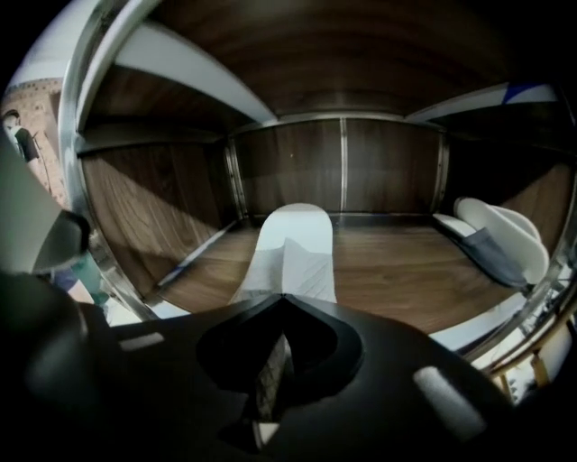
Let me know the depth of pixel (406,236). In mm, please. Somewhere near 246 mm.
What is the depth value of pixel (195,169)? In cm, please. Looks like 28.9 cm.
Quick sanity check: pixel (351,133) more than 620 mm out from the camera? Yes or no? no
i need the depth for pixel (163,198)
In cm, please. 21.3 cm.
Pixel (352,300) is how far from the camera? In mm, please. Pixel (352,300) sits about 147 mm away.
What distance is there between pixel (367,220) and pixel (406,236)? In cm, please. ~11.6 cm
